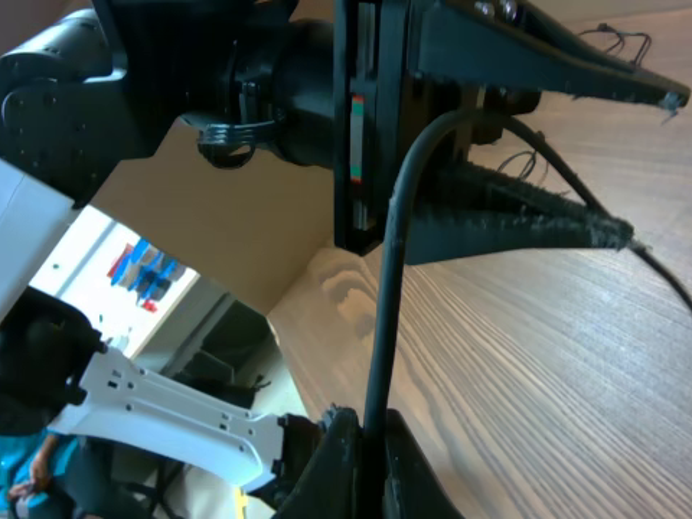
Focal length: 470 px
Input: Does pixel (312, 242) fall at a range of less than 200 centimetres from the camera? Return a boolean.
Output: true
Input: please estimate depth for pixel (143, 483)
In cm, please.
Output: Approximately 258.2 centimetres.
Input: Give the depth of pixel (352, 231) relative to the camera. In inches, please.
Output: Looks like 7.1 inches.
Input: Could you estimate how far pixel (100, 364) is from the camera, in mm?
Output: Estimated at 386 millimetres.
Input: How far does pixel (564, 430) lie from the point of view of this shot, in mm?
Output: Looks like 433 millimetres.
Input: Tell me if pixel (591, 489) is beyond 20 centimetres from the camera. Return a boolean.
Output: true
